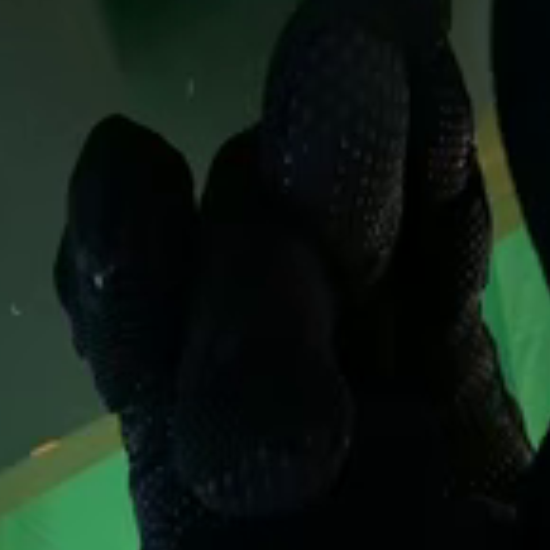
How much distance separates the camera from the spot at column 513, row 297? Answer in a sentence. The distance from the camera to the spot at column 513, row 297 is 84.5 centimetres.
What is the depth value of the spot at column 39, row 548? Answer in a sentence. In camera coordinates, the spot at column 39, row 548 has a depth of 77.9 centimetres.
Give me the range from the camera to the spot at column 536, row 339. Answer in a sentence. The spot at column 536, row 339 is at a depth of 83.7 centimetres.
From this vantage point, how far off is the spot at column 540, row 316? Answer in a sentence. The camera is separated from the spot at column 540, row 316 by 84.8 centimetres.
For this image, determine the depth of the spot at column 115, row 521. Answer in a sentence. The depth of the spot at column 115, row 521 is 80.8 centimetres.
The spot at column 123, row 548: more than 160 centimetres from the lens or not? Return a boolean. False
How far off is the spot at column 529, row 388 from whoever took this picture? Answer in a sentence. The depth at the spot at column 529, row 388 is 81.4 centimetres.
